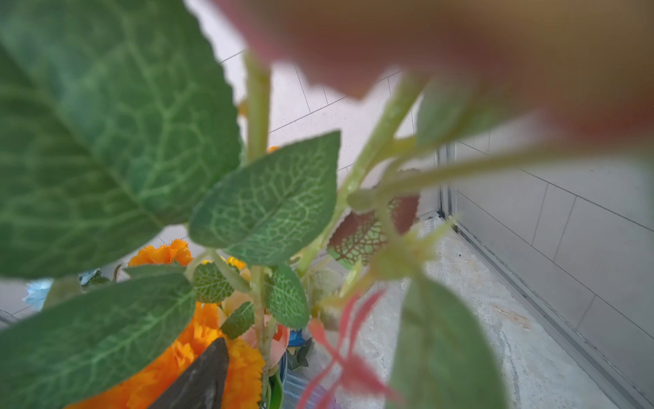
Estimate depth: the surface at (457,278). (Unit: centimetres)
approx. 44.6 cm

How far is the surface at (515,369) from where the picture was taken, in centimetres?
approx. 32.1 cm

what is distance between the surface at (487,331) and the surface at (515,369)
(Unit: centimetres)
approx. 5.5 cm

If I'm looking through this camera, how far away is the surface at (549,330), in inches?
approx. 13.4 in

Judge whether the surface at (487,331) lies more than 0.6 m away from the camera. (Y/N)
N

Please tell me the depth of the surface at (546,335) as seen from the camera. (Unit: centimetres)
approx. 33.7 cm

